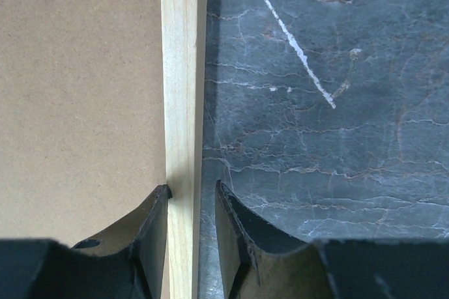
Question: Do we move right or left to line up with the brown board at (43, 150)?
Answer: left

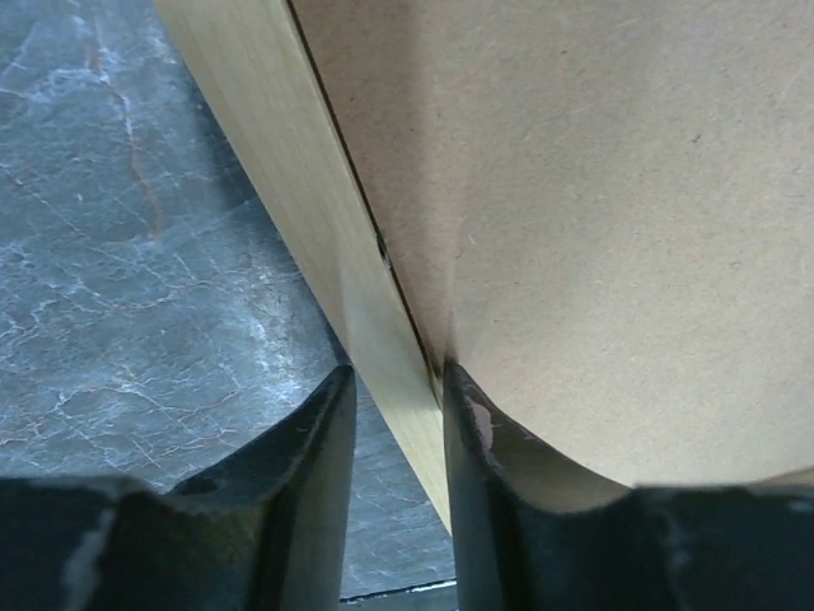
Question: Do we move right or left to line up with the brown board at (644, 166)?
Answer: right

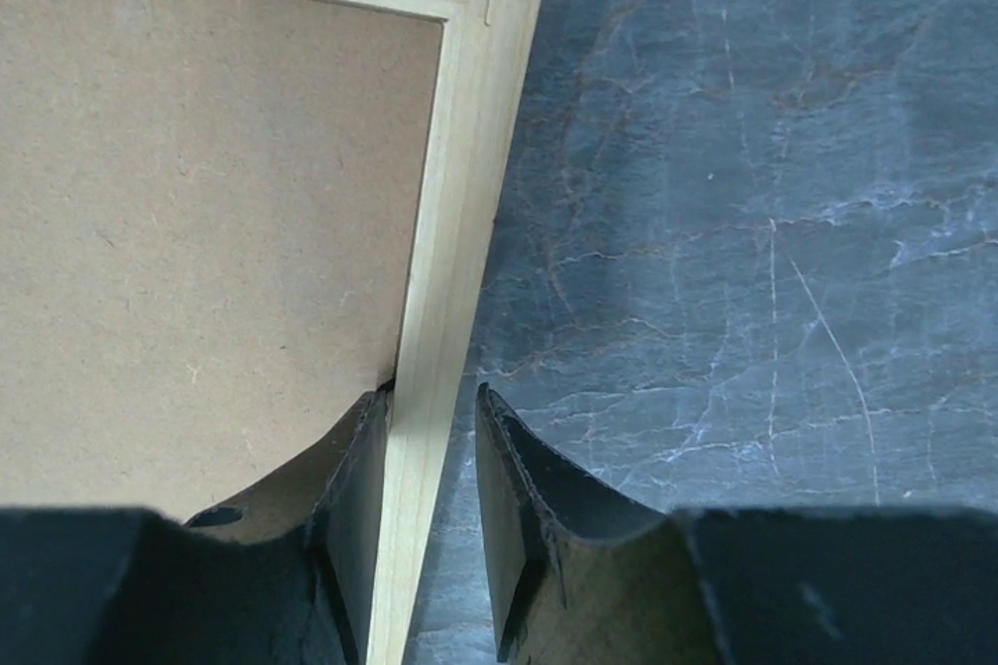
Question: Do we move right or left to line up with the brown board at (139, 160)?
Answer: left

